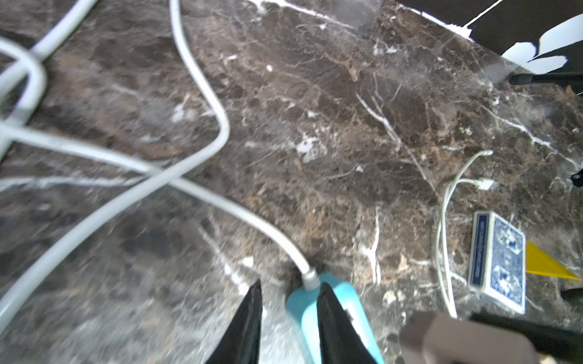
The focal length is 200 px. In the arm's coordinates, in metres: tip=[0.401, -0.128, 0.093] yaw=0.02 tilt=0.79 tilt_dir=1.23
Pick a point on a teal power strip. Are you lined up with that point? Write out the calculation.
Teal power strip: pixel (300, 305)
Going straight down, the gripper lands at: (255, 268)
Offset right in the image ≈ 0.031 m
Offset up in the image ≈ -0.023 m
Image right, in the arm's axes = (cos(yaw), sin(yaw)) = (cos(0.02), sin(0.02)) = (1.000, 0.020)
Image up, in the arm's axes = (-sin(yaw), cos(yaw)) = (-0.020, 1.000)
Move = offset right × image right + offset up × image up = 0.031 × (1.000, 0.020) + (-0.023) × (-0.020, 1.000) = (0.031, -0.022) m
Target = tip + move = (0.401, -0.128) + (0.031, -0.022) = (0.432, -0.150) m
Length of the move = √(0.031² + (-0.022)²) = 0.038 m
Lined up (within 0.02 m)? 0.038 ≥ 0.02, so no
